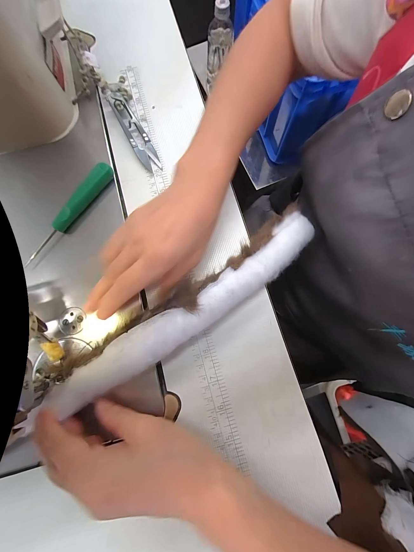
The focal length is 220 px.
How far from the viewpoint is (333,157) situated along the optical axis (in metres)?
0.179

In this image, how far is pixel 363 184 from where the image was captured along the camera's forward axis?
0.534 ft

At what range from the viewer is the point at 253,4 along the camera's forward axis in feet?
1.359

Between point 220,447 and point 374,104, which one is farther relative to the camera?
point 220,447

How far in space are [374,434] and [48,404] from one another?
403 mm

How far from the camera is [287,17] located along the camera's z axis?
0.198m

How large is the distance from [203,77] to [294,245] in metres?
0.620

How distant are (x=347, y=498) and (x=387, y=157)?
0.272m

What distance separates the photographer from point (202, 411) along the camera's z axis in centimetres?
20.1

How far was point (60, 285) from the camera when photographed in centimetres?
23.2

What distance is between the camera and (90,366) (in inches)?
7.83

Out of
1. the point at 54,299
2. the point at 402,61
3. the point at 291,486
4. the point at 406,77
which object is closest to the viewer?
the point at 406,77

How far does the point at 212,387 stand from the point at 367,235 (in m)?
0.181

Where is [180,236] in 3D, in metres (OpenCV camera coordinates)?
(-0.020, -0.031, 0.173)

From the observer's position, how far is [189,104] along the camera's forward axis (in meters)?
0.461

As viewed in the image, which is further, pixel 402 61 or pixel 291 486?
pixel 291 486

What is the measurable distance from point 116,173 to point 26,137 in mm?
104

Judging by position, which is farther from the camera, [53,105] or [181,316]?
[53,105]

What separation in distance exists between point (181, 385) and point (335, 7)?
13.35 inches

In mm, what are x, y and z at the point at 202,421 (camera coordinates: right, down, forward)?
(-4, 130, 199)

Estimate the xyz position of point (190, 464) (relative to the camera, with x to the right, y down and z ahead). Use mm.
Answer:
(-11, 129, 152)

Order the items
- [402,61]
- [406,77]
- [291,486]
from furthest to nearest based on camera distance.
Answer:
[291,486] > [402,61] > [406,77]

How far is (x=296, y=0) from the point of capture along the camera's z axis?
190mm
